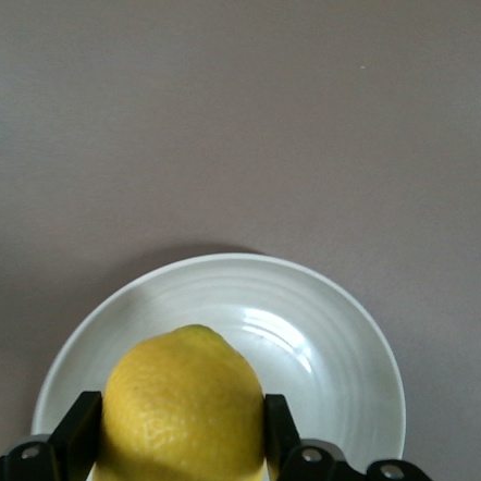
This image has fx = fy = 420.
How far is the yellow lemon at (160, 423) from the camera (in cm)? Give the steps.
Physical span ≈ 5.5 cm
Edge pixels: (101, 423), (262, 423)
Span in the image = 262 − 101 = 161 px
Depth = focal length × physical span ÷ span in the image = 420 × 5.5 ÷ 161 = 14.3 cm
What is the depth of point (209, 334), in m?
0.161
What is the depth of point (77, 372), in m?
0.212
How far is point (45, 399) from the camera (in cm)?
20.2
